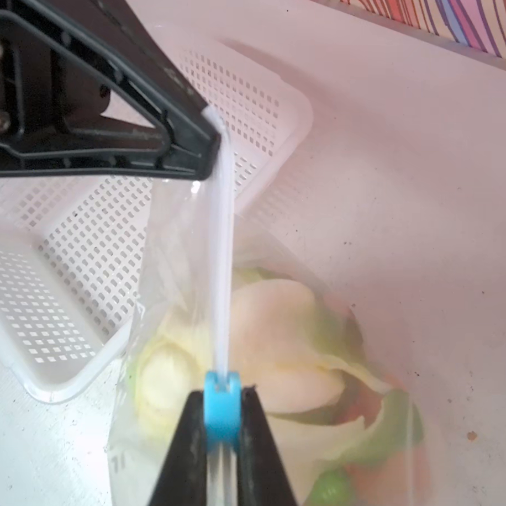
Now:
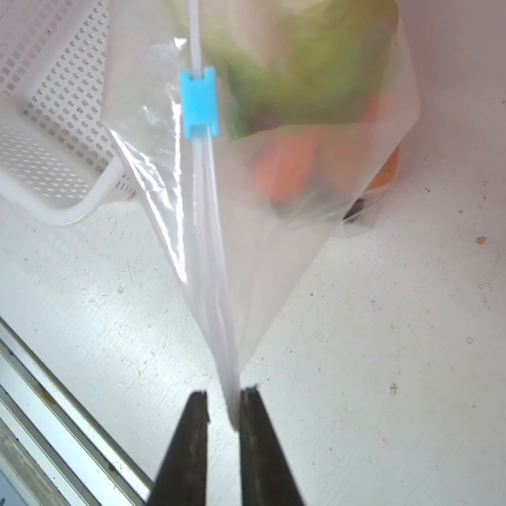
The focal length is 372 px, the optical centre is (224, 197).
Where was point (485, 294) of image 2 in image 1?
[480, 499]
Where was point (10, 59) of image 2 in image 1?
[36, 201]
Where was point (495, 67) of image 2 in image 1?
[473, 258]
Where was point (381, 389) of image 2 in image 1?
out of view
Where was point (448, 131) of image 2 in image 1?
[434, 314]
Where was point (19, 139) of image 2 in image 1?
[31, 279]
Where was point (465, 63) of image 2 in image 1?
[446, 251]
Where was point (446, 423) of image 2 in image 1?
out of view
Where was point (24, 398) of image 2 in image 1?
out of view
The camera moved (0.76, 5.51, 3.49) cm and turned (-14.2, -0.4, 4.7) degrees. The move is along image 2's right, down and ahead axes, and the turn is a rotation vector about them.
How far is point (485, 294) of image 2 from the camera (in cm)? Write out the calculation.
In image 1: (480, 499)
Lens distortion: small, but non-square pixels can throw off triangulation
Depth by eye ≈ 30.1 cm
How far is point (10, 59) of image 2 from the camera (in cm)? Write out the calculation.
In image 1: (36, 201)
Lens distortion: small, but non-square pixels can throw off triangulation
Depth by eye ≈ 41.4 cm
